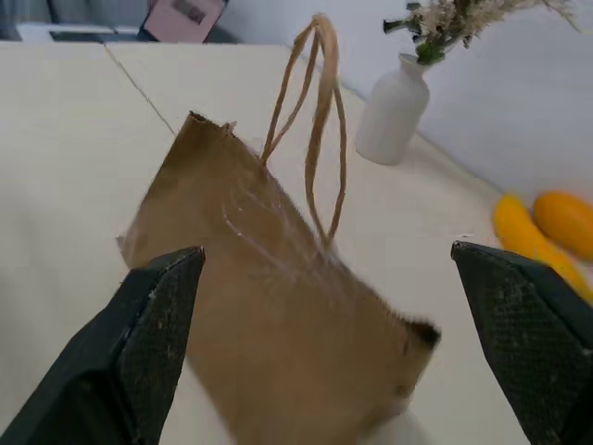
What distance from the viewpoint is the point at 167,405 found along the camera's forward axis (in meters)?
0.074

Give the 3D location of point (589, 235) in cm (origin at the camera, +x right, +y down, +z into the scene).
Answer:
(37.2, 1.7, 45.0)

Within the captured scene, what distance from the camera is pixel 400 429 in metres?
0.236

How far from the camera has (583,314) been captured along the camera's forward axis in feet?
0.207

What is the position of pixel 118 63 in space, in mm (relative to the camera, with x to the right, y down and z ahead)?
(-264, -240, 547)

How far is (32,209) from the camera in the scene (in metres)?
0.306

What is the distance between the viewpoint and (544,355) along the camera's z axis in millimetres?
67

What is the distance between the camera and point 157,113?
0.467 m

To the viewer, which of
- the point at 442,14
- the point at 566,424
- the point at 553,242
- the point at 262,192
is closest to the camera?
the point at 566,424

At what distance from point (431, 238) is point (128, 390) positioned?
0.404 meters

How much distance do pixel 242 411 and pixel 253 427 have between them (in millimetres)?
11

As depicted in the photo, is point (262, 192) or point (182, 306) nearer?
point (182, 306)

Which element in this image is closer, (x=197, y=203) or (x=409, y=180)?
(x=197, y=203)

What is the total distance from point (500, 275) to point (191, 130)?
21.1 centimetres

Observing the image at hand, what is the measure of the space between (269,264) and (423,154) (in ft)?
1.507

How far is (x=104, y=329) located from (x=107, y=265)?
9.65 inches

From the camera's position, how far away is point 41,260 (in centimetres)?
27.2

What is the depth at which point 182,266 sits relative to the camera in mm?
87

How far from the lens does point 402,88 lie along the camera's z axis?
1.560 ft

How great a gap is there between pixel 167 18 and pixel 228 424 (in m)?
1.105

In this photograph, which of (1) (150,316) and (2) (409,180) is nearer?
(1) (150,316)

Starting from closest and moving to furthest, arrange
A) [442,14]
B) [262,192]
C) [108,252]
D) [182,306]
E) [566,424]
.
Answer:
[566,424] < [182,306] < [262,192] < [108,252] < [442,14]

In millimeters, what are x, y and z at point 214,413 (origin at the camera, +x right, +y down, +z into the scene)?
(-47, 116, 220)
